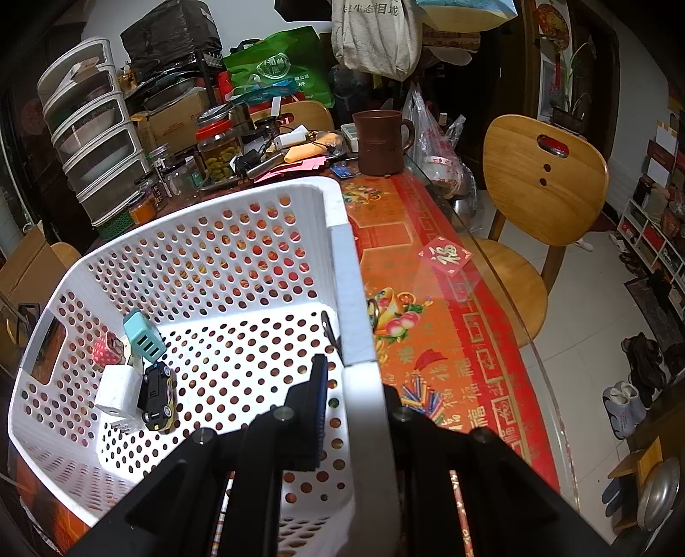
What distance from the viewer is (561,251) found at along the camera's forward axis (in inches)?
23.08

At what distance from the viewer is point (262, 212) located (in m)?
0.179

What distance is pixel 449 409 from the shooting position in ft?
0.564

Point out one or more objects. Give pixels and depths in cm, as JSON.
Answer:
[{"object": "white basket", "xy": [223, 274], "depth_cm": 21.7}]

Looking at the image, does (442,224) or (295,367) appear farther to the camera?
(442,224)

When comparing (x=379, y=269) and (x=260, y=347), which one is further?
(x=379, y=269)

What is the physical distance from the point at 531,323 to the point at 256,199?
28.42 inches

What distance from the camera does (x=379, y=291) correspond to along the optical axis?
10.20 inches

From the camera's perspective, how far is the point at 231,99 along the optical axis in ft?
2.436

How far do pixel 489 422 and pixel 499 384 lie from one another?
0.110 feet

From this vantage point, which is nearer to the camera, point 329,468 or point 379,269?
point 329,468

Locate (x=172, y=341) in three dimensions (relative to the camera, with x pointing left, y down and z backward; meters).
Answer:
(0.177, 0.050, -0.235)

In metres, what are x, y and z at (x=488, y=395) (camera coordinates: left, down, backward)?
(-0.118, 0.079, -0.172)

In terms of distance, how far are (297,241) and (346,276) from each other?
0.371ft

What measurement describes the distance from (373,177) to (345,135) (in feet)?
0.728

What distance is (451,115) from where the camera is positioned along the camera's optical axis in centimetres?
63.7

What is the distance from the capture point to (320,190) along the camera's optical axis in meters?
0.153

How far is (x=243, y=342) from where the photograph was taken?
0.223 m
